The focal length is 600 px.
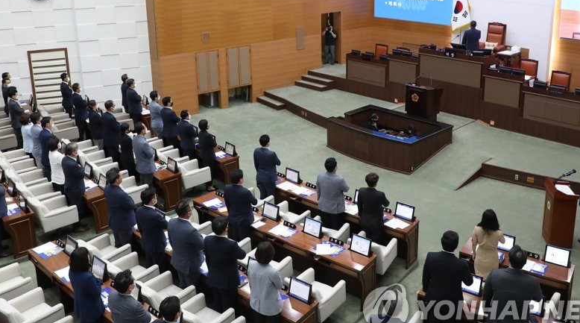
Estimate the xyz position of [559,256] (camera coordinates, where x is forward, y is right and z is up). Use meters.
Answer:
(6.76, 2.94, -1.03)

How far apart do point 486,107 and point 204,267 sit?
8.44 meters

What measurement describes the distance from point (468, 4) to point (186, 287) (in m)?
11.8

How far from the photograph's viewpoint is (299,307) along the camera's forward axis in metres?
6.02

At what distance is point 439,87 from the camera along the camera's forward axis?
45.3ft

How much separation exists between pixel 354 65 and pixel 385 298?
9.35m

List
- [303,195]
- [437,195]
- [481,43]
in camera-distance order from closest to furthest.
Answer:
[303,195], [437,195], [481,43]

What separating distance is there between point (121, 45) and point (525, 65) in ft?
30.7

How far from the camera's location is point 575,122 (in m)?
11.5

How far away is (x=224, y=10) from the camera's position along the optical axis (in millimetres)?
14771

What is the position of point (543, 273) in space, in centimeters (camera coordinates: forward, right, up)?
(661, 270, -119)

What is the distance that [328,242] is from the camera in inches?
289

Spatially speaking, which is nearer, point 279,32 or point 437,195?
point 437,195

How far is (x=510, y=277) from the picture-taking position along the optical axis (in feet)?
17.6

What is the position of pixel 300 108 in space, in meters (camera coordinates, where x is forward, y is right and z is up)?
(14.55, 0.26, 1.28)

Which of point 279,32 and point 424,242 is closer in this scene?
point 424,242

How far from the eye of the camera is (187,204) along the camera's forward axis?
6.07 m

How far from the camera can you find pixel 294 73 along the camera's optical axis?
16569mm

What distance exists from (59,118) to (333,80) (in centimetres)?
706

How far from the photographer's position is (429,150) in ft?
37.7

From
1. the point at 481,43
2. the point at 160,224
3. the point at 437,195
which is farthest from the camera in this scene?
the point at 481,43

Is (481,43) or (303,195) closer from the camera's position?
(303,195)

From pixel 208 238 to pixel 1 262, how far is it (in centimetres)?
370
